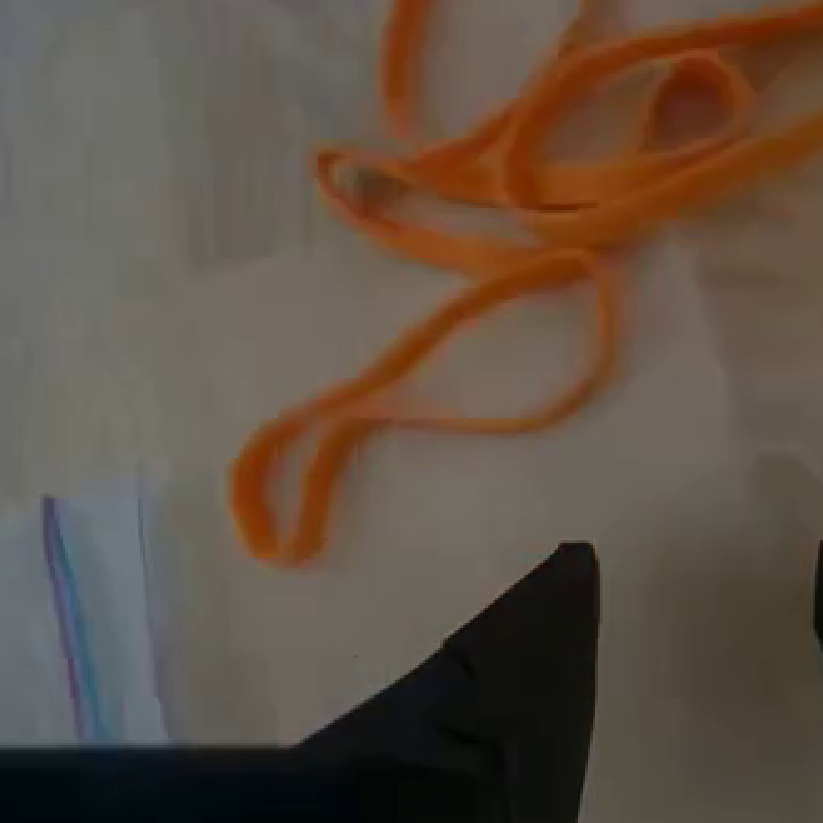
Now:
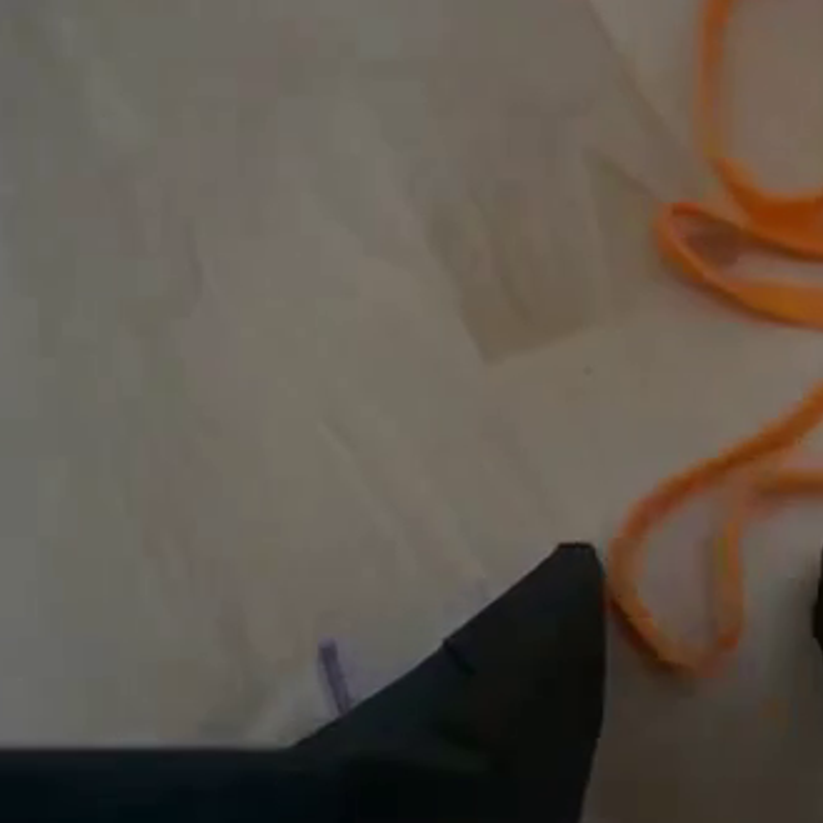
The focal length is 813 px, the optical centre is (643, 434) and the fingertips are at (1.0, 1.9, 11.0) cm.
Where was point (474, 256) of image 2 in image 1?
[207, 178]
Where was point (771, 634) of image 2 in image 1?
[353, 538]
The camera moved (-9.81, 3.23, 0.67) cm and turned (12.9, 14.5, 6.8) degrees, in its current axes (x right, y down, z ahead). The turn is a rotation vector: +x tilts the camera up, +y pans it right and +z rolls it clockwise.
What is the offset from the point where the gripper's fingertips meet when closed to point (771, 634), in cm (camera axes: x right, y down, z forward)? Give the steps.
In image 1: (353, 538)
Lens distortion: small
Corrected for the turn = (353, 538) rotated by (-12.9, -14.5, -6.8) degrees = (91, 819)
Disparity in x = 91 - 771 = -680 px
Pixels from centre = 91 - 643 = -552 px
Depth = (focal length · move right - pixels from centre · move ahead) / disparity = (813 · (-9.81) - (-552) · 0.67) / (-680) = (-7975.53 - (-369.84)) / (-680) = -7605.69 / (-680) = 11.2 cm
Right of the camera = (x - centre x) · depth / focal length = (771 - 643) · 11.2 / 813 = 1.8 cm
Down from the camera = (y - centre y) · depth / focal length = (634 - 434) · 11.2 / 813 = 2.8 cm
Offset = (right, down, depth) - fingertips = (1.8, 2.8, 11.2) - (1.0, 1.9, 11.0) = (0.8, 0.9, 0.2) cm
Between the fingers? yes
